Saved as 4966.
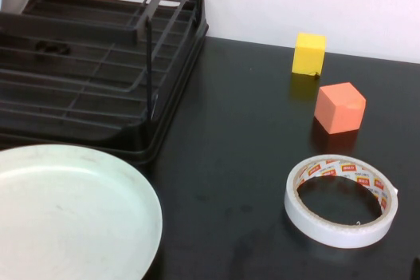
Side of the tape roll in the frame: right.
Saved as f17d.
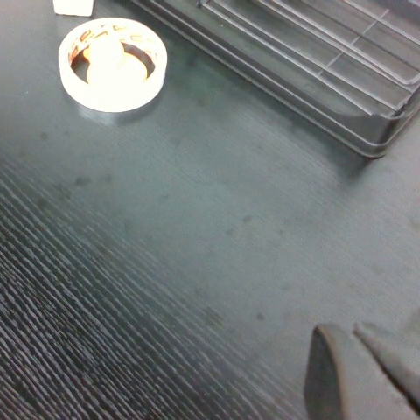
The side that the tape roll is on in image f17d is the left.
